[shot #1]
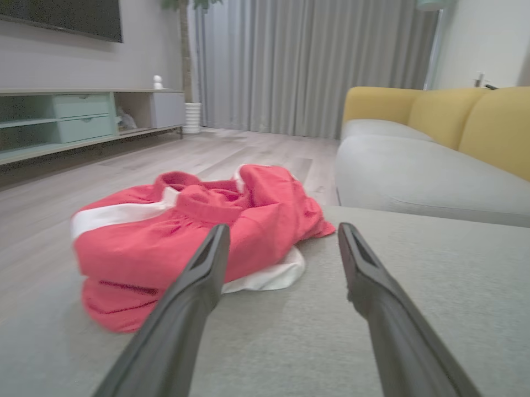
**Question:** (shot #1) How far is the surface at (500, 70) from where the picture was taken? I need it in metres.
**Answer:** 1.68 meters.

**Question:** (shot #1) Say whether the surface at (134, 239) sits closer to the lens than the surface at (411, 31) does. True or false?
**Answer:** True.

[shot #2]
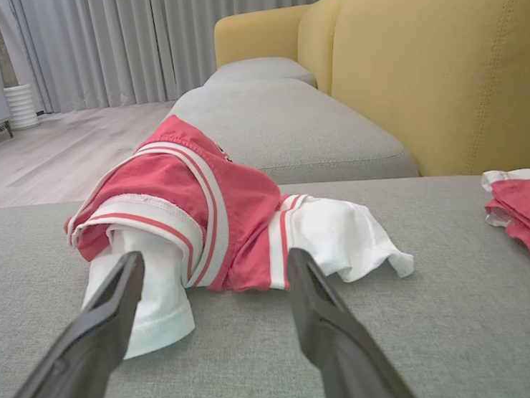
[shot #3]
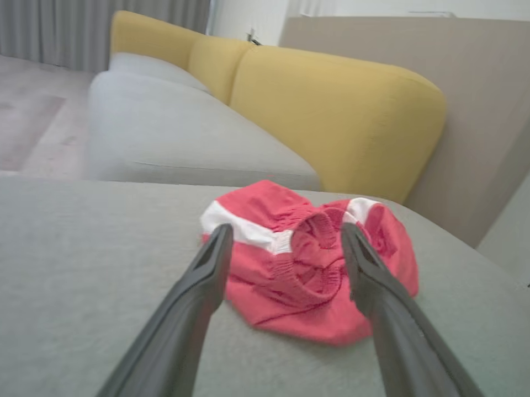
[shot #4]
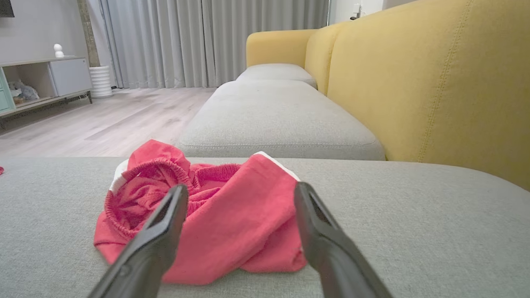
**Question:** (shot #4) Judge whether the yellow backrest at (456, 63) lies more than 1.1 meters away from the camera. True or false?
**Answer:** False.

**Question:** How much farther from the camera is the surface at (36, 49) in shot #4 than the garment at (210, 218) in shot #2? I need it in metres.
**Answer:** 2.21 meters.

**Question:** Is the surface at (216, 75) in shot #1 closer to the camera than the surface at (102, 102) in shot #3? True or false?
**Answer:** False.

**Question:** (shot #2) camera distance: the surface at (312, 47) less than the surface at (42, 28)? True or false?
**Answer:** True.

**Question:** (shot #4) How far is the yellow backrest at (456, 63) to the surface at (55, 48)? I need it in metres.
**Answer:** 3.32 meters.

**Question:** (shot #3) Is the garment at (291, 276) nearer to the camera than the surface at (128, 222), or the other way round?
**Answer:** The garment at (291, 276).

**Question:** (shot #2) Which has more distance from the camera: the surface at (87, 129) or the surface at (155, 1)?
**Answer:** The surface at (155, 1).

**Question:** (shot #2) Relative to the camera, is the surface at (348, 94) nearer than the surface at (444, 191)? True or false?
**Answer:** False.

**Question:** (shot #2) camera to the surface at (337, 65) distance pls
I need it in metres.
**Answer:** 1.49 meters.

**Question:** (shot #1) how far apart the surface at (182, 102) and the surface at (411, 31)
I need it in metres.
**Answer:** 2.77 meters.

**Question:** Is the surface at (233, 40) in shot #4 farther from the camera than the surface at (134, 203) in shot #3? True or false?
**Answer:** True.

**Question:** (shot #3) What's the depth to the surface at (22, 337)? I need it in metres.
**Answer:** 0.16 meters.

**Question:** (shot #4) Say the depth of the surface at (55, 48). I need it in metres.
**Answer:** 2.54 meters.

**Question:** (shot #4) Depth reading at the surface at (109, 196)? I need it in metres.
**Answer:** 0.23 meters.

